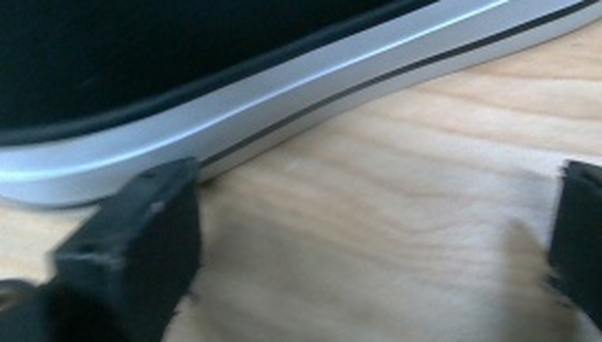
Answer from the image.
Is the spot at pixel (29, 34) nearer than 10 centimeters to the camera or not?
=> Yes
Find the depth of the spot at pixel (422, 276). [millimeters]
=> 100 millimeters from the camera.
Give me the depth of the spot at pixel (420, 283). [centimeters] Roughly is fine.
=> Around 10 centimeters.
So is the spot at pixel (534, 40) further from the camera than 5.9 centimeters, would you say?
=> Yes
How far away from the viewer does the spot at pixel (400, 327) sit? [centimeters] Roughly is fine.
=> About 10 centimeters.
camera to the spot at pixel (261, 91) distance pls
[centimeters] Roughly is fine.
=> The depth is 10 centimeters.
